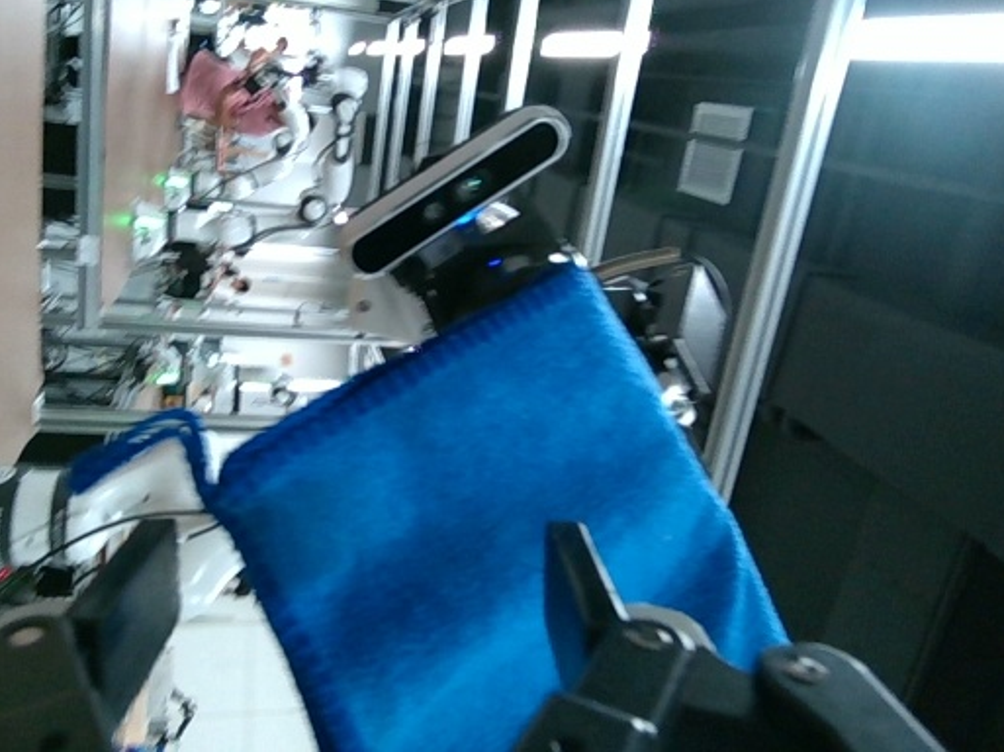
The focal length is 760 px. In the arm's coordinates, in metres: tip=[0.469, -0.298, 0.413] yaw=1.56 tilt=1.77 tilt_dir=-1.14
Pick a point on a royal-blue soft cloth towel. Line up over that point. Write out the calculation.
Royal-blue soft cloth towel: pixel (388, 512)
Going straight down, the gripper lands: left of the picture
Error right in the picture ≈ -0.010 m (measured in the arm's xy plane; from this camera angle, the point appears right of the landing spot)
Error up in the picture ≈ -0.014 m
Picture right, in the arm's axes = (cos(yaw), sin(yaw)) = (cos(1.56), sin(1.56)) = (0.011, 1.000)
Picture up, in the arm's axes = (-sin(yaw), cos(yaw)) = (-1.000, 0.011)
Move = error right * picture right + error up * picture up = -0.010 * (0.011, 1.000) + (-0.014) * (-1.000, 0.011) = (0.014, -0.010) m
New position = tip + move = (0.469, -0.298) + (0.014, -0.010) = (0.483, -0.308) m
Distance to move = sqrt(0.014^2 + (-0.010)^2) = 0.017 m
Already lined up (within 0.02 m)? 0.017 < 0.02, so yes
